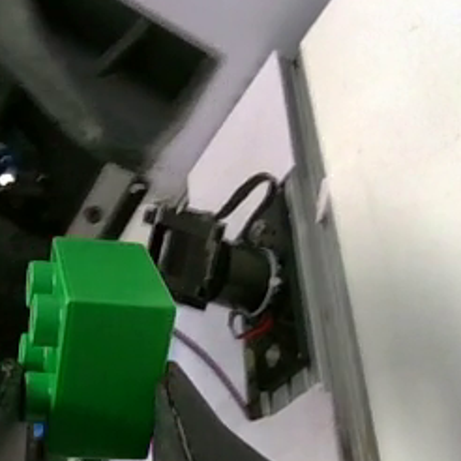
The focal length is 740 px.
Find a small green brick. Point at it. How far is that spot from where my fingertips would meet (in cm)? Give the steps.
Where the fingertips would meet: at (93, 372), depth ≈ 14.9 cm
Small green brick: at (100, 325), depth ≈ 12.5 cm
Ahead = object depth - fingertip depth = 12.5 - 14.9 = -2.4 cm
Right of the fingertips ≈ 0.2 cm
Down from the fingertips ≈ -1.1 cm
Distance = sqrt(ahead^2 + right^2 + down^2) = sqrt((-2.4)^2 + 0.2^2 + (-1.1)^2) = 2.6 cm
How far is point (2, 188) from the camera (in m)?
0.24
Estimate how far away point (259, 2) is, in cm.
79.6
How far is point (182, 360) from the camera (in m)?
0.86
